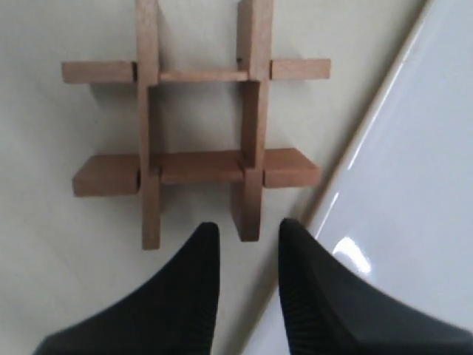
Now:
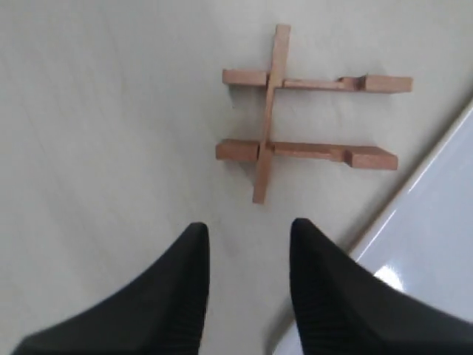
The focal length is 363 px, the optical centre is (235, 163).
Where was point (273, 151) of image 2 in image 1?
[159, 177]
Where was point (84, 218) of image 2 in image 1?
out of view
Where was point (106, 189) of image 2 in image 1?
out of view
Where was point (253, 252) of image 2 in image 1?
hidden
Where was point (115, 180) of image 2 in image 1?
out of view
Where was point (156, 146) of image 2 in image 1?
out of view
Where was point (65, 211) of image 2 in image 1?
out of view
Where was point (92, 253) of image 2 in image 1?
out of view
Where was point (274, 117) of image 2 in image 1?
[157, 123]
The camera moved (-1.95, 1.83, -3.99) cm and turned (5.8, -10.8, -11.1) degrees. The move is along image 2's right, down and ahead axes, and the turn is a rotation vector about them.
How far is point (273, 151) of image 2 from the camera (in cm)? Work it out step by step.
Same point in image 1: (159, 177)
Lens distortion: small
Corrected for the turn = (159, 177) rotated by (-5.8, 10.8, 11.1) degrees = (223, 205)
Shift in y = 205 - 151 = 54 px
Pixels from centre = 205 - 163 = 42 px
Depth = (focal length × move down - pixels from centre × move ahead) / shift = (363 × 1.83 - 42 × (-3.99)) / 54 = (664.29 - (-167.58)) / 54 = 831.87 / 54 = 15.4 cm
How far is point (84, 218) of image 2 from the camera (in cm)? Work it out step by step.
Same point in image 1: out of view, so can't triangulate
Estimated depth ≈ 18.9 cm
